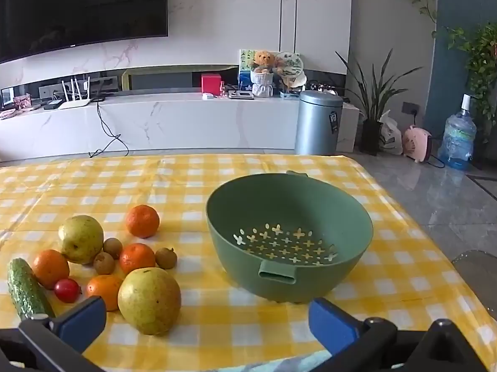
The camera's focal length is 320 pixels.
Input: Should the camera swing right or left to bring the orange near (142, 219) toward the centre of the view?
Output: Left.
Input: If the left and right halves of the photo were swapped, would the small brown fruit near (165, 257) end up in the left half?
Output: No.
